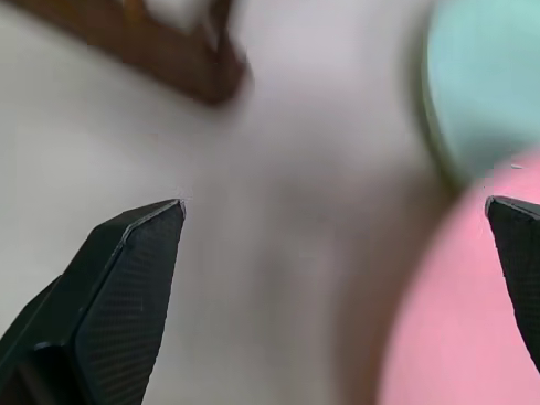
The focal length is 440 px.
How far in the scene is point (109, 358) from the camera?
2.60 inches

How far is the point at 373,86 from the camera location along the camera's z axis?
0.707ft

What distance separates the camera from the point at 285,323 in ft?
0.53

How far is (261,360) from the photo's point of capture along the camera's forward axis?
15.5cm

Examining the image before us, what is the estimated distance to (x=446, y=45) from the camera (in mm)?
220

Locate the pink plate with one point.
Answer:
(499, 341)

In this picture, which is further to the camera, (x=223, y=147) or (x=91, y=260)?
(x=223, y=147)

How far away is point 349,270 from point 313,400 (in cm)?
5.0

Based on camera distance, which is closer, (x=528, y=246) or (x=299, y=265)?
(x=528, y=246)

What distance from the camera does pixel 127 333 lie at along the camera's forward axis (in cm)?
7.1

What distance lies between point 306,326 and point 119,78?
124 millimetres

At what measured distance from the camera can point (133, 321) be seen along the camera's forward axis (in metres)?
0.07

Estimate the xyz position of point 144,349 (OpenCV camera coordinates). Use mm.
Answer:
(-22, 26, 78)

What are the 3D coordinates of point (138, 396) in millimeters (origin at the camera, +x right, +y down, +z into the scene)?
(-22, 33, 76)

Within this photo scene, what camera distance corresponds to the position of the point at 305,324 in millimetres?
164

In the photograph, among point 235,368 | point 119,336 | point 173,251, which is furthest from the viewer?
point 235,368

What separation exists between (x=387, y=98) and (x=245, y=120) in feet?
0.25
